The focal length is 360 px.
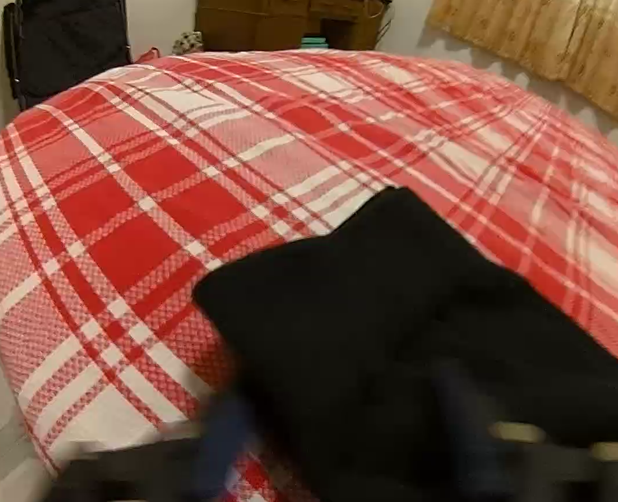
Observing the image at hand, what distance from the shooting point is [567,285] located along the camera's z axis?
0.19 meters

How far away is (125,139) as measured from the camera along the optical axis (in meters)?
0.19

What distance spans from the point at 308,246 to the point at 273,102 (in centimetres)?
18.2

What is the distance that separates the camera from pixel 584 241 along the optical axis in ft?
0.81

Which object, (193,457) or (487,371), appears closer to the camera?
(193,457)

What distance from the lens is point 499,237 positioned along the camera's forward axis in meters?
0.21

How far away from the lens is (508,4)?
1.50 m

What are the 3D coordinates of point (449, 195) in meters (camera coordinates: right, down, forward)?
(0.097, -0.040, 0.233)

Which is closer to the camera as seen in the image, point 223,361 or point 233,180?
point 223,361

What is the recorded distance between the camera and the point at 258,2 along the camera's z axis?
139.1 cm

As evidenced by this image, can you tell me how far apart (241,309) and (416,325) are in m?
0.06

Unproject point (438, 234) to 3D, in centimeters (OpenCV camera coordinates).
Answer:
(5.6, -0.8, 14.7)

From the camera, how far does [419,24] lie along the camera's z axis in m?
1.98

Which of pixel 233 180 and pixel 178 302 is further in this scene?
pixel 233 180

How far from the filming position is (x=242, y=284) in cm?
11.1

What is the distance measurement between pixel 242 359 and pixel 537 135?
61.1 cm

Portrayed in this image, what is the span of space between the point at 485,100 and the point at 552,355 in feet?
1.82

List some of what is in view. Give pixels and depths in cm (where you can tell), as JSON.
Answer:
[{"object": "dark wooden desk", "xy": [287, 14], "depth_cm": 150.3}, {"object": "black folding chair", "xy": [67, 28]}]
